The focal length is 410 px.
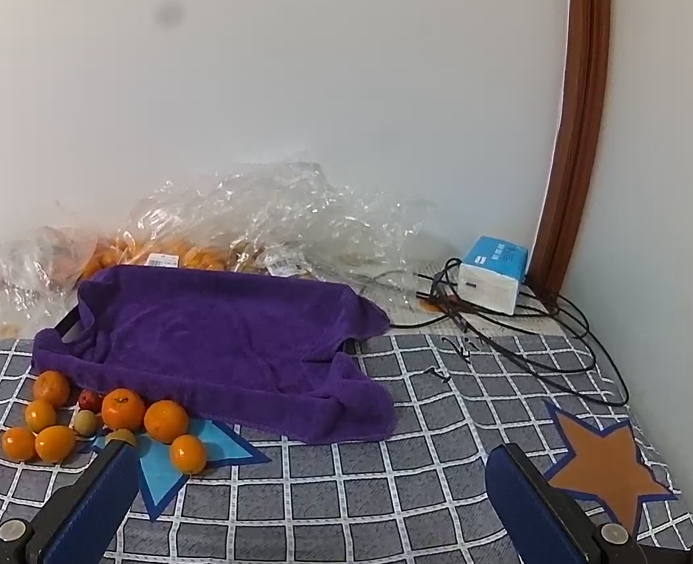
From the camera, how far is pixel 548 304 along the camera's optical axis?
614mm

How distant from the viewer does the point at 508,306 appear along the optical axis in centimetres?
54.2

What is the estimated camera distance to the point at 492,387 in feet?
1.351

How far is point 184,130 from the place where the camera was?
1.851 feet

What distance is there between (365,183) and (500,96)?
27.2 cm

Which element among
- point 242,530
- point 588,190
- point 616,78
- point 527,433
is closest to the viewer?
point 242,530

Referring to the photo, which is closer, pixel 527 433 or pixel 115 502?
pixel 115 502

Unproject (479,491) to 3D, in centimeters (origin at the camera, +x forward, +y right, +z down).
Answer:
(28.8, 11.3, 16.7)

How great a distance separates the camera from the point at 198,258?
21.59 inches

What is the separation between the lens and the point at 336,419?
1.091ft

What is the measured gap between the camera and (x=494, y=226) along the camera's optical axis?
685 millimetres

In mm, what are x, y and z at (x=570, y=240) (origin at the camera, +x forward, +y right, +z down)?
(641, 397, -82)

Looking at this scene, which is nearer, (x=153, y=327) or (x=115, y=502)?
(x=115, y=502)

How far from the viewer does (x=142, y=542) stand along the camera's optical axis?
0.222m

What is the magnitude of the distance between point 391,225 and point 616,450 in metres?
0.417

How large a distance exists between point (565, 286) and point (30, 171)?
0.985 meters

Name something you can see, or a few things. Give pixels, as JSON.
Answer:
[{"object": "cables", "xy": [521, 356]}]
